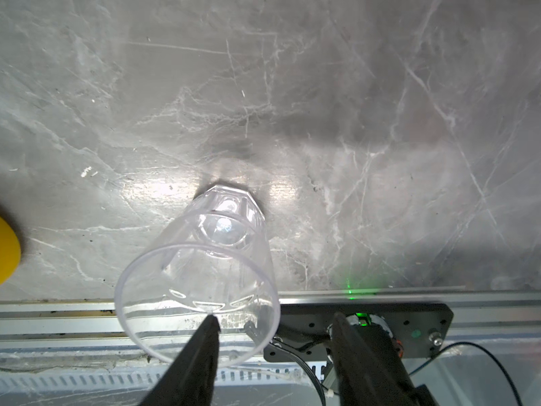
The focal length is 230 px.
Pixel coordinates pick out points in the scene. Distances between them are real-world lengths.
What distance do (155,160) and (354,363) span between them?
173 mm

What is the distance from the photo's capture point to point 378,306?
0.786ft

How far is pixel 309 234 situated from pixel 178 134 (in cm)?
13.4

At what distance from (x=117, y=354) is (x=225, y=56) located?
0.31 meters

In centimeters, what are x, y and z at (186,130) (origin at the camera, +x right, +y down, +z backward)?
(-6.2, -5.0, -16.7)

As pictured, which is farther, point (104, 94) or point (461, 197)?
point (461, 197)

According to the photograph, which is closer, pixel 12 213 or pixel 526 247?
pixel 12 213

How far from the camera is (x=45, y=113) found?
0.16 meters

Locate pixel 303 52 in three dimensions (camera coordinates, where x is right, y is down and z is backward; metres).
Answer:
(0.022, -0.093, -0.149)

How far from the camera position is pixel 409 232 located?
210 mm

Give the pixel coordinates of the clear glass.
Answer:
(200, 273)

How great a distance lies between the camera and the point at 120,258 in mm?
210

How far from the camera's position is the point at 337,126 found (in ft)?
0.56

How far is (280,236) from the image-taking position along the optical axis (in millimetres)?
206

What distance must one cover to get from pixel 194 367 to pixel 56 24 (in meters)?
0.20

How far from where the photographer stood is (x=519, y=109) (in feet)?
0.55

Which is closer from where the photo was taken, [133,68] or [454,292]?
[133,68]

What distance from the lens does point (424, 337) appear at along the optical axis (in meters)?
0.24
